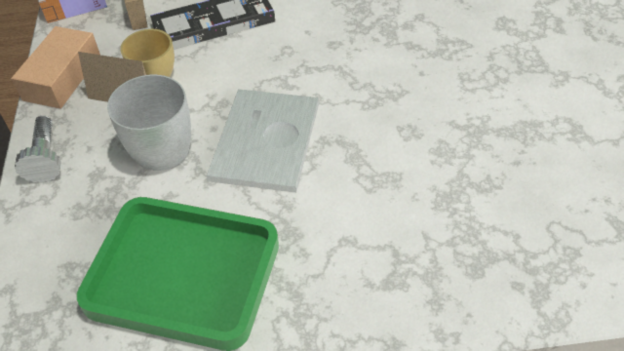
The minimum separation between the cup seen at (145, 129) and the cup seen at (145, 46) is 4.7 centimetres.
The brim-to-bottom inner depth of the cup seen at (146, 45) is 3.8 centimetres.
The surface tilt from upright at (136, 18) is 0 degrees.
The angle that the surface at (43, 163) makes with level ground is 90 degrees.
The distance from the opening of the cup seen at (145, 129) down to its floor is 6.2 centimetres.
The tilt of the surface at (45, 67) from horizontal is 0 degrees.
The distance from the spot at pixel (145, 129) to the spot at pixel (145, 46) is 16.9 centimetres.
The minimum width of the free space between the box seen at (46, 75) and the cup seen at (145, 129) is 9.1 centimetres.
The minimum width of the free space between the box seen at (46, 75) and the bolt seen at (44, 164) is 3.3 centimetres.
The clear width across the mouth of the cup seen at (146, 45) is 4.7 centimetres.
